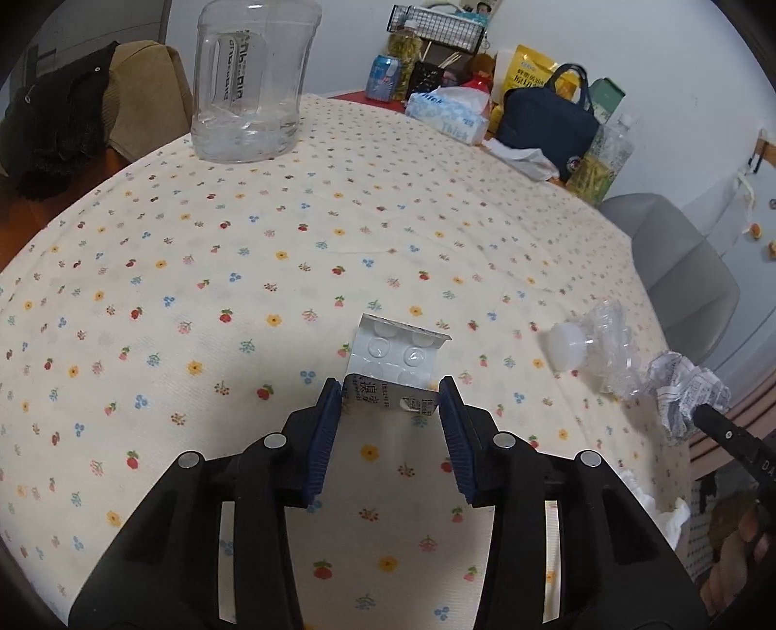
<question>So in this shot, is the tissue box near <446, 114> right or left of the bottle?</question>
<answer>left</answer>
<question>Direction in the image for moving the bent silver blister pack to the tissue box near <446, 114>? Answer up or down.</question>
<answer>up</answer>
<question>Tell me whether the bottle is left or right of the bent silver blister pack in the image.</question>
<answer>right</answer>
